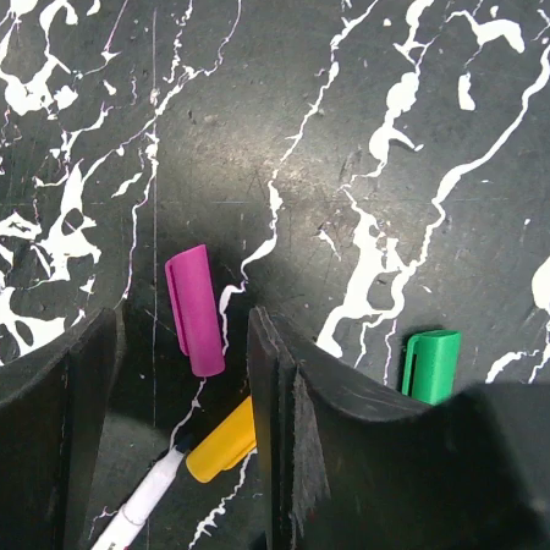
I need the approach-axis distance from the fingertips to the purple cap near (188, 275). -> approx. 1.1 centimeters
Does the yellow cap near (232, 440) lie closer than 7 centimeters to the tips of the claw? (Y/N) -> Y
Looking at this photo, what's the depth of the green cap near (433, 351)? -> approx. 14.9 centimeters
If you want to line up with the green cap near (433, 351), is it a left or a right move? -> right
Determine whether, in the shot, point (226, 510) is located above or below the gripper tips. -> below
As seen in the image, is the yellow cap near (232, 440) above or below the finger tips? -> below
